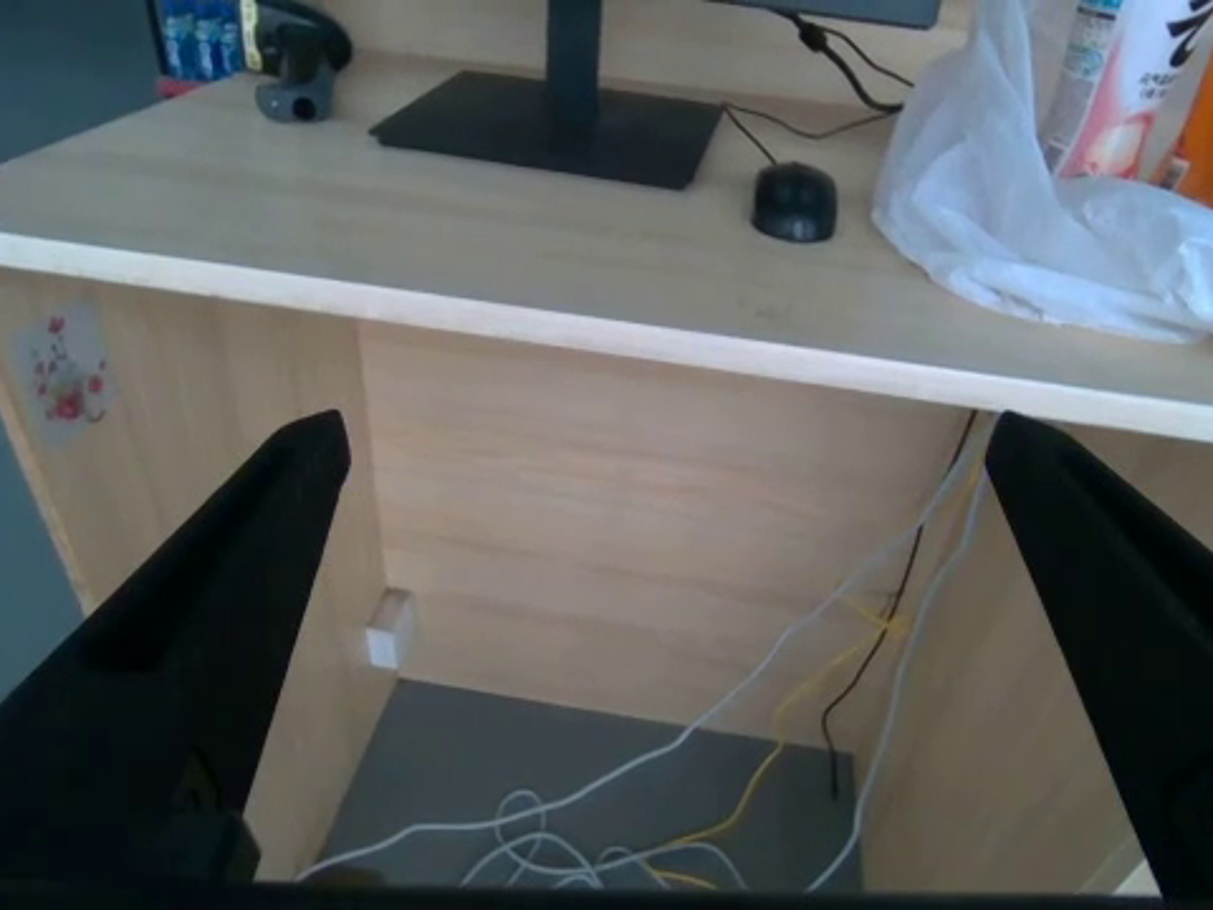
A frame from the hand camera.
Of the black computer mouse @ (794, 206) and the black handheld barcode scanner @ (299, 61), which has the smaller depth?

the black computer mouse

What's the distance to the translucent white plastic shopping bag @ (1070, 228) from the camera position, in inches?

17.0 inches

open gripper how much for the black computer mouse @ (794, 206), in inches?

2.1 inches

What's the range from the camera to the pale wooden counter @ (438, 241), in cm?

45.7 centimeters

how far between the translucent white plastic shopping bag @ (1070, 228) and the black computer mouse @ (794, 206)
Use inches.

6.0 inches

